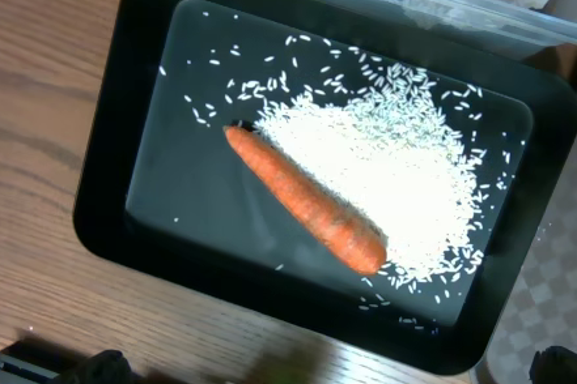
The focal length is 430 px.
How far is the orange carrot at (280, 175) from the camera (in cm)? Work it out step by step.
Actual size ~ 13.6 cm
Edge pixels: (226, 126), (380, 266)
Size in the image = sqrt((380 - 226)**2 + (266 - 126)**2) = 208 px
Distance from the camera = focal length * actual size / size in the image = 430 * 13.6 / 208 = 28.1 cm
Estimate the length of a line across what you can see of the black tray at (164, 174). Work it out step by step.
Actual size ~ 27.9 cm
Edge pixels: (101, 91), (531, 236)
Size in the image = sqrt((531 - 101)**2 + (236 - 91)**2) = 454 px
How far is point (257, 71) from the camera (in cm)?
28.1
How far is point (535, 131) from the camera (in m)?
0.269
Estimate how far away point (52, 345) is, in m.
0.327
